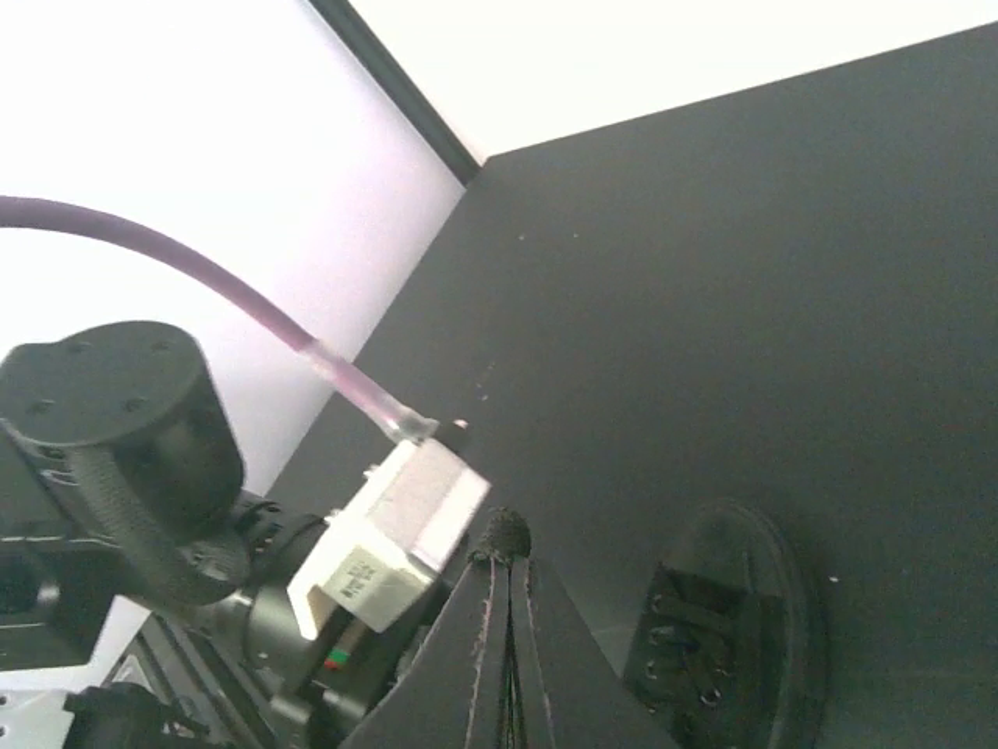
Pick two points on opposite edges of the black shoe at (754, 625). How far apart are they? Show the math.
Actual size: about 8.7 cm
Opposite edges: (640, 625), (822, 625)
Apparent size = 822 - 640 = 182 px
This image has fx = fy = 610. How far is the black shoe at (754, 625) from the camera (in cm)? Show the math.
Depth = focal length * actual size / apparent size = 610 * 8.7 / 182 = 29.2 cm
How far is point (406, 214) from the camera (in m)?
0.911
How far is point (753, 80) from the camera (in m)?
0.604
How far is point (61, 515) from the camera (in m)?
0.209
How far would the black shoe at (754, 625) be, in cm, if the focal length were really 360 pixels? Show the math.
Depth = focal length * actual size / apparent size = 360 * 8.7 / 182 = 17.2 cm
